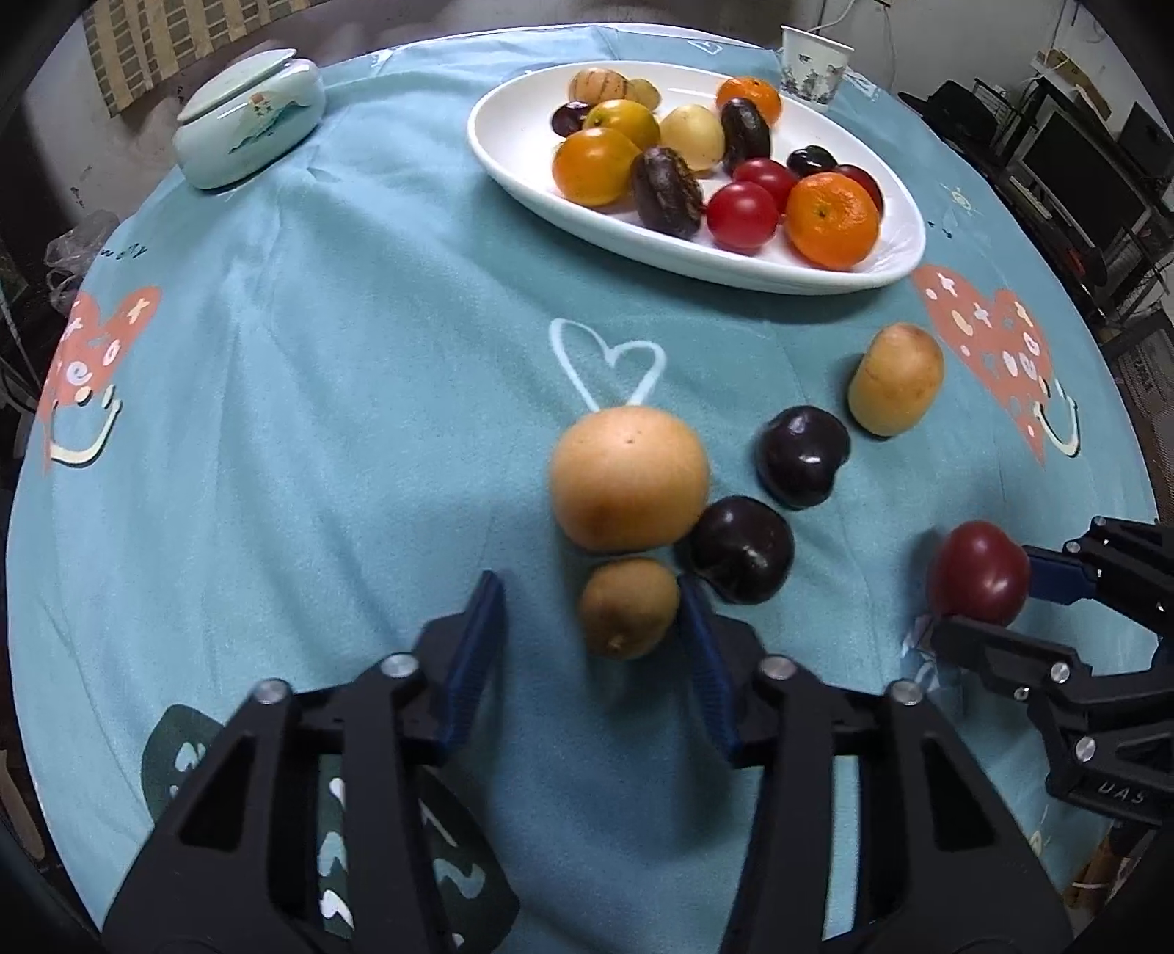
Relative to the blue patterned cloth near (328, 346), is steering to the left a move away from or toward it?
Toward
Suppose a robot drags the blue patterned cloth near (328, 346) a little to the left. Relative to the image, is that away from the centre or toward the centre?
Away from the centre
